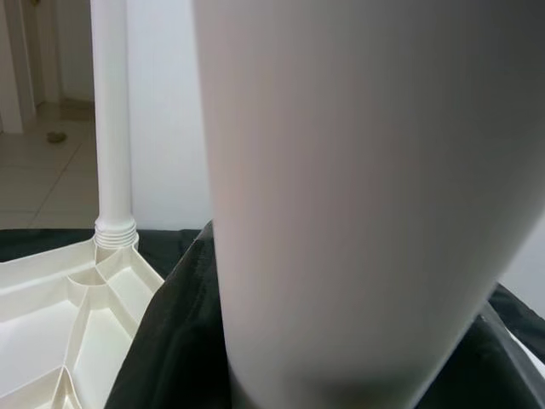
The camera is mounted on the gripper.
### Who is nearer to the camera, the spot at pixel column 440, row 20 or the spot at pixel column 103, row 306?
the spot at pixel column 440, row 20

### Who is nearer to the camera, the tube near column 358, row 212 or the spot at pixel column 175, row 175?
the tube near column 358, row 212

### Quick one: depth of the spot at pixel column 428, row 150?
4.8 centimeters

